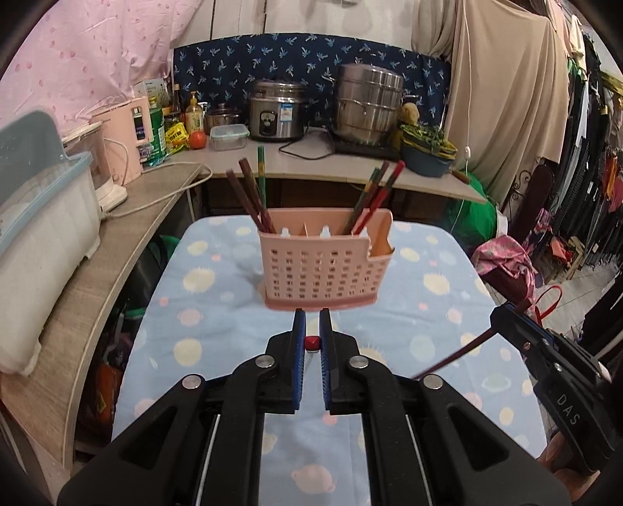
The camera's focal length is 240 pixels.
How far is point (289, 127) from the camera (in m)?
0.879
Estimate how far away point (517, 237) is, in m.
1.044
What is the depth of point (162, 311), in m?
0.338
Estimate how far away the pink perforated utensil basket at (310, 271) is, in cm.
32.9
